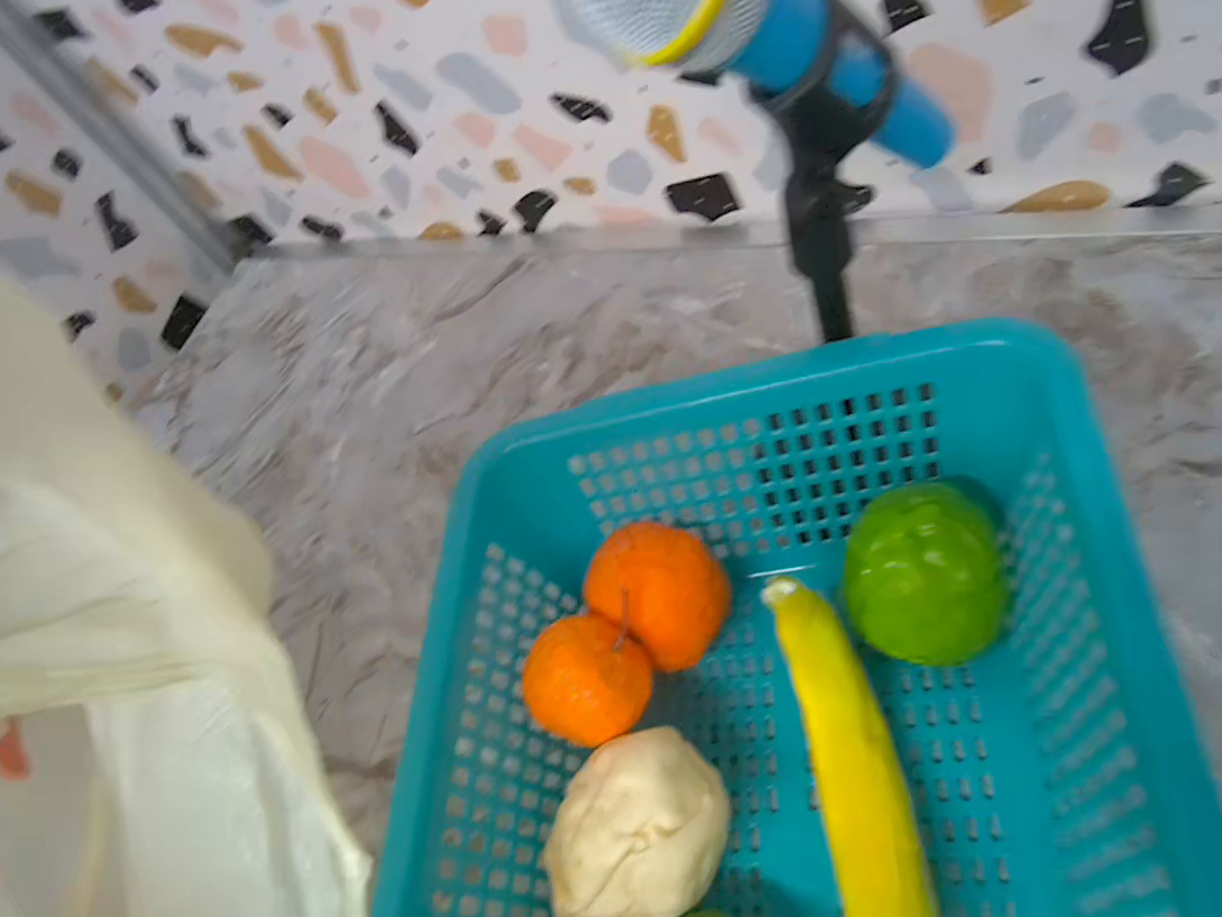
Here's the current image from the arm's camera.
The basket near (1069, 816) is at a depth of 26.5 cm.
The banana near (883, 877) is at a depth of 27.6 cm.
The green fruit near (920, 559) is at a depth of 29.6 cm.
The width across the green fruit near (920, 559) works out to 6.3 cm.
